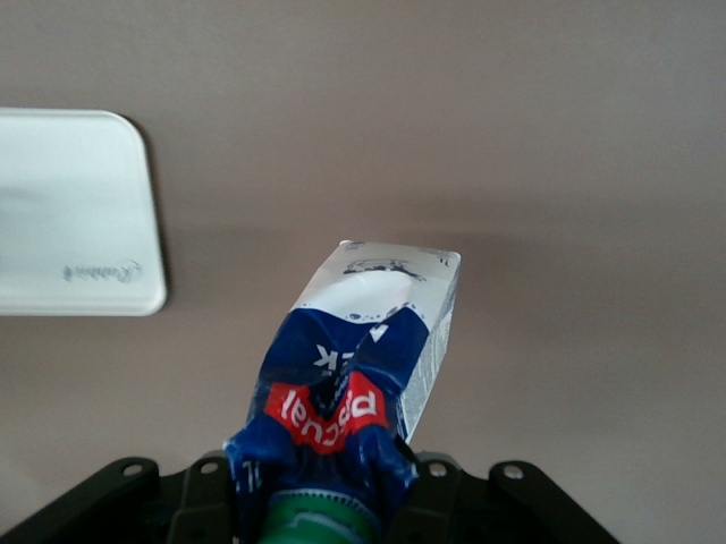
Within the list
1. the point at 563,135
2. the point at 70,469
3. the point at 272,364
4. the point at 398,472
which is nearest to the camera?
the point at 398,472

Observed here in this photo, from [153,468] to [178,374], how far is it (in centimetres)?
47.5

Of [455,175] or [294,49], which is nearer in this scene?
[294,49]

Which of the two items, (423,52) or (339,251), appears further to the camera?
(423,52)

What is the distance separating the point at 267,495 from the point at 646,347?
0.559m

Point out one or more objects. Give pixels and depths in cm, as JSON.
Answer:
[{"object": "milk", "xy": [363, 353], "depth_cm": 14.9}]

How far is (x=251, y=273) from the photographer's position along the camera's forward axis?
1.616ft

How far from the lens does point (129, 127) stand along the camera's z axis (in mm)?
429

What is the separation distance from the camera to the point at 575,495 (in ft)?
2.038

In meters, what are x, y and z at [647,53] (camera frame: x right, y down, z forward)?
(0.268, -0.210, 0.414)

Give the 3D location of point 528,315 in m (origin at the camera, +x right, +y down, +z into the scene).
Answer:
(0.190, 0.049, 0.514)

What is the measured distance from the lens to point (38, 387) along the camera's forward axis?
1.790 ft

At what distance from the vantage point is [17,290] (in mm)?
494

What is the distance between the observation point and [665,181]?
1.504 feet

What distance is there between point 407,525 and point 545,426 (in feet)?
1.828

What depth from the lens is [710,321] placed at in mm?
519

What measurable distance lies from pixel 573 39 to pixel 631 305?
11.84 inches

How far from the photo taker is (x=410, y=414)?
6.38 inches
